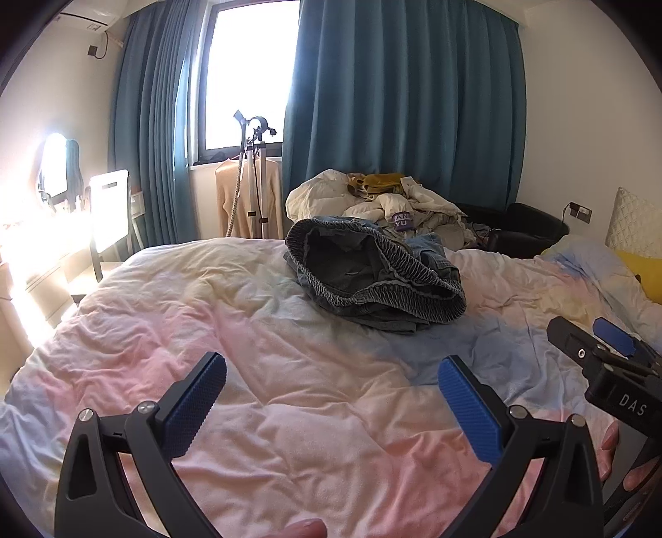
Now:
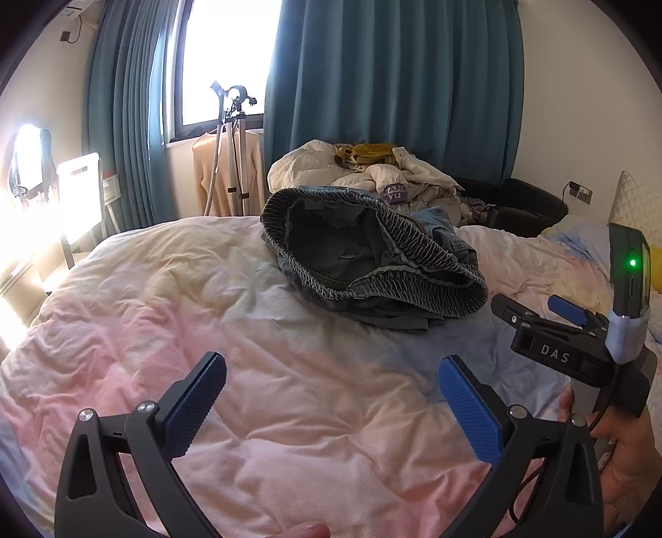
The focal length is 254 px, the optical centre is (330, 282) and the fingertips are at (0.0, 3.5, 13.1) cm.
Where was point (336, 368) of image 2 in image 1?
[339, 355]
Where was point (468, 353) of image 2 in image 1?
[449, 350]
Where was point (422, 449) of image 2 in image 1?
[402, 414]
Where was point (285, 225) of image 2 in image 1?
[304, 247]
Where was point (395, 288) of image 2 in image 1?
[388, 298]
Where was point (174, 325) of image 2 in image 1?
[212, 320]
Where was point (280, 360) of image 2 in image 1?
[297, 348]
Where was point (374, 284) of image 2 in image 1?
[372, 294]
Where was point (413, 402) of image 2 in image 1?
[398, 381]
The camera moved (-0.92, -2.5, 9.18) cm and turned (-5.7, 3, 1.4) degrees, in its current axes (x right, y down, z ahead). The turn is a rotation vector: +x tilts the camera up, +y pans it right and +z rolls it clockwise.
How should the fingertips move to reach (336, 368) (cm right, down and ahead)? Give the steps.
In image 1: (339, 355)
Lens distortion: small
Corrected for the turn = (339, 355) rotated by (5.7, -3, -1.4) degrees = (327, 328)
Parallax in y = 328 - 368 = -40 px
Pixels from centre = 328 - 282 = 46 px
Depth = (focal length × move down - pixels from centre × move ahead) / parallax = (254 × (-2.5) - 46 × 9.18) / (-40) = (-635 - 422.28) / (-40) = -1057.28 / (-40) = 26.4 cm
Right of the camera ≈ 0.6 cm
Down from the camera ≈ 9.3 cm
Offset = (right, down, depth) - fingertips = (0.6, 9.3, 26.4) - (0.0, 3.5, 13.1) = (0.6, 5.8, 13.3) cm
Is that point where the fingertips would close? no
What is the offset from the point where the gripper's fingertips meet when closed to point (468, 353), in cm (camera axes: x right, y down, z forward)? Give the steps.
In image 1: (449, 350)
Lens distortion: too large to triangulate
Depth ≈ 28.3 cm
Right of the camera ≈ 17.8 cm
Down from the camera ≈ 9.1 cm
Offset = (right, down, depth) - fingertips = (17.8, 9.1, 28.3) - (0.0, 3.5, 13.1) = (17.8, 5.6, 15.2) cm
Is that point where the fingertips would close? no
